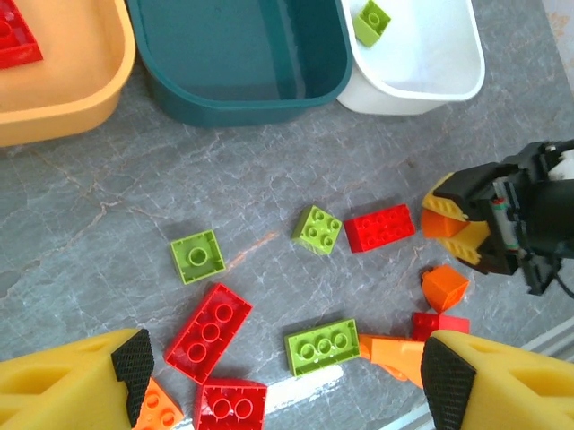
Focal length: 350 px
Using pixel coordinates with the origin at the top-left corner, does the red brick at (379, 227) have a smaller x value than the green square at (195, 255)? no
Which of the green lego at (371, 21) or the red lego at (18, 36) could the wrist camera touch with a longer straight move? the green lego
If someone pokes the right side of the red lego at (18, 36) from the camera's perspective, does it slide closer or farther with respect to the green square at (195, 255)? farther
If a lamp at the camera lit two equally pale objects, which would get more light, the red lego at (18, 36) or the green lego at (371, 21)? the red lego
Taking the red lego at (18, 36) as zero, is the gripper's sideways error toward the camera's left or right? right
